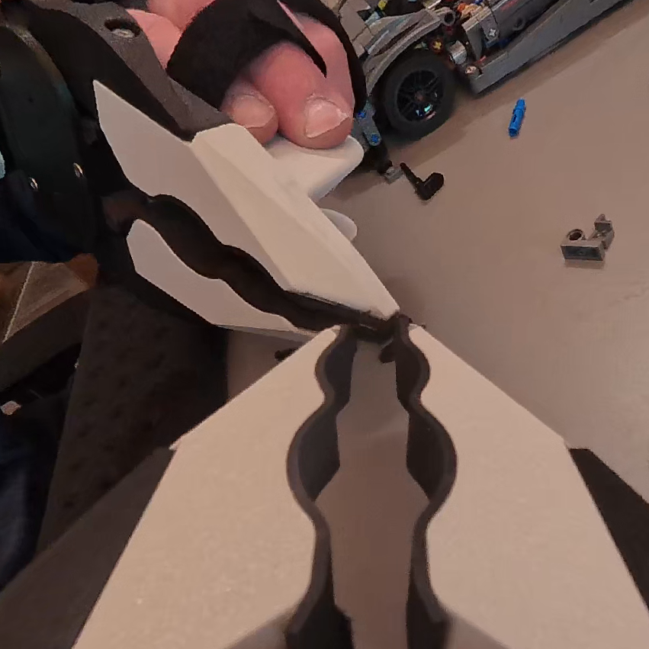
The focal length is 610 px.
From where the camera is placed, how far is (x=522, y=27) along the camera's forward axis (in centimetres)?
34.4

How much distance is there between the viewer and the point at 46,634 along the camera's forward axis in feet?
0.22

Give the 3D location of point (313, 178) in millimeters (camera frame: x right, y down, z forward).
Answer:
(-2, -39, 177)

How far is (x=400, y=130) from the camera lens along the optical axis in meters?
0.36

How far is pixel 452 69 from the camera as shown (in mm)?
376

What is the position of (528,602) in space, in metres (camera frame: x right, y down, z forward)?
(0.024, 0.032, 0.066)

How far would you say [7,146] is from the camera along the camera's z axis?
0.761 ft

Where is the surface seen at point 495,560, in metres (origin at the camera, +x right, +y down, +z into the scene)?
(0.022, 0.030, 0.072)

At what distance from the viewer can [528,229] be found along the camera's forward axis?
0.27m

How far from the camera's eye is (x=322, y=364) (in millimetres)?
115

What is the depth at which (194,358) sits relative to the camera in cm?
31.9

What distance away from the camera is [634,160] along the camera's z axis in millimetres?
264
